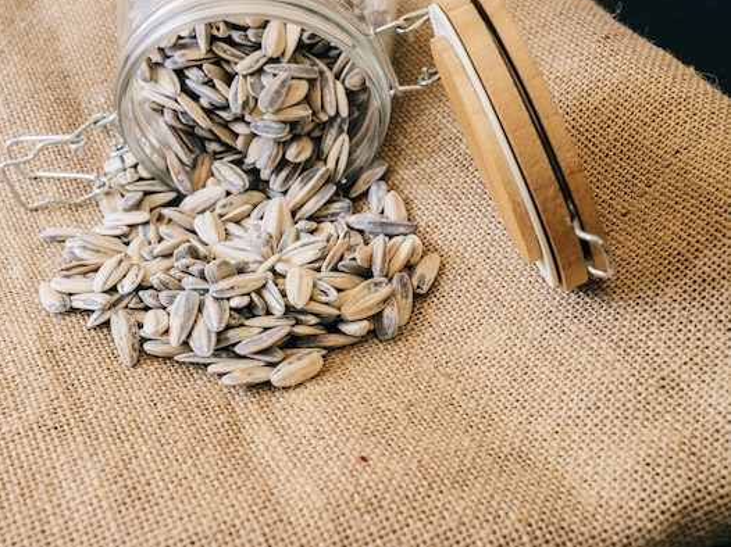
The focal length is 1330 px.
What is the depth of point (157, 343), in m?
0.42
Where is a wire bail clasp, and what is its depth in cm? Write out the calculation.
Position in the image: (59, 140)
Endpoints: (4, 181), (121, 138)
Apparent size = sqrt((121 - 4)^2 + (181 - 138)^2) = 125 px
Actual size ≈ 4.3 cm
Depth = focal length * actual size / apparent size = 1330 * 4.3 / 125 = 45.8 cm
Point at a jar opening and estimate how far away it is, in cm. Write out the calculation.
Position in the image: (252, 77)
Endpoints: (116, 85), (393, 79)
Apparent size = sqrt((393 - 116)^2 + (85 - 79)^2) = 277 px
Actual size ≈ 9.2 cm
Depth = focal length * actual size / apparent size = 1330 * 9.2 / 277 = 44.2 cm
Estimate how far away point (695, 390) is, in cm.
38.3
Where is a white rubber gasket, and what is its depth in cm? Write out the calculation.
Position in the image: (502, 138)
Endpoints: (435, 4), (557, 285)
Apparent size = sqrt((557 - 435)^2 + (285 - 4)^2) = 306 px
Actual size ≈ 9.1 cm
Depth = focal length * actual size / apparent size = 1330 * 9.1 / 306 = 39.6 cm
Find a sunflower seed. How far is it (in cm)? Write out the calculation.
Position in the image: (380, 225)
Endpoints: (345, 220), (416, 229)
Apparent size = sqrt((416 - 345)^2 + (229 - 220)^2) = 72 px
Actual size ≈ 2.4 cm
Depth = focal length * actual size / apparent size = 1330 * 2.4 / 72 = 44.3 cm
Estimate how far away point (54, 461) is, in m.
0.39
